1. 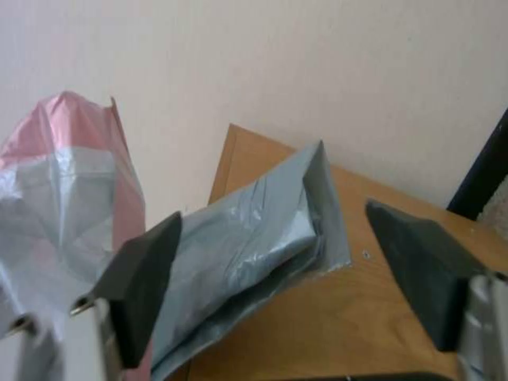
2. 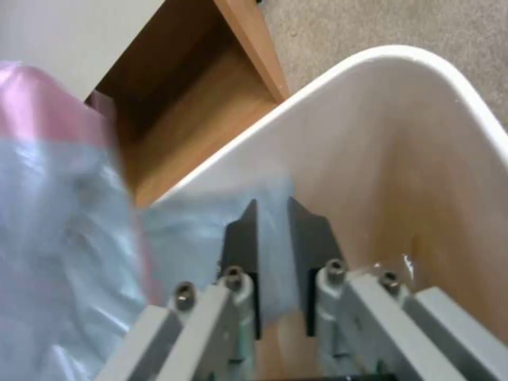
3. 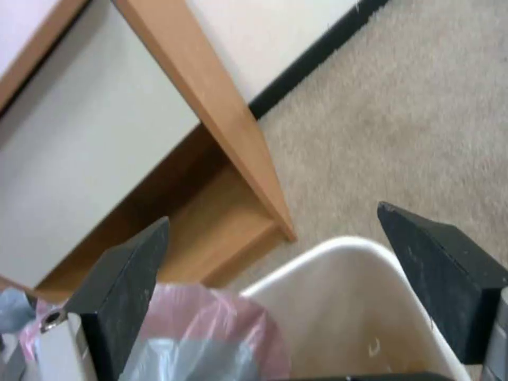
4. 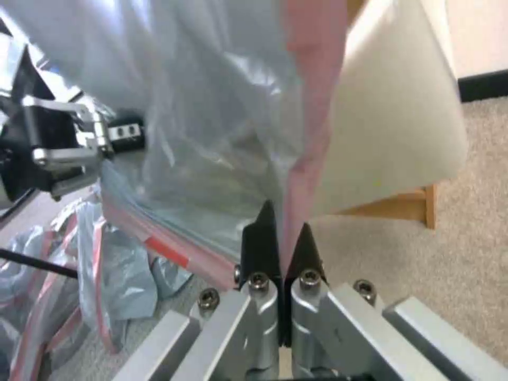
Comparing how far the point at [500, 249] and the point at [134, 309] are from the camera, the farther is the point at [134, 309].
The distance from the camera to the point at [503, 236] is 17.5 inches.
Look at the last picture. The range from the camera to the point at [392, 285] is 18.6 inches.
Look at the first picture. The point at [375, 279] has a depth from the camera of 9.4 inches.
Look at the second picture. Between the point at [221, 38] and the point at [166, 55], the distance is 6.4 inches.
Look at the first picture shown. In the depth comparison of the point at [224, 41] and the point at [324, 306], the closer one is the point at [324, 306].
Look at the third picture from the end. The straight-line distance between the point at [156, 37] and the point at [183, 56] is 2.8 inches.
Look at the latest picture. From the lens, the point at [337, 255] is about 21.7 inches away.
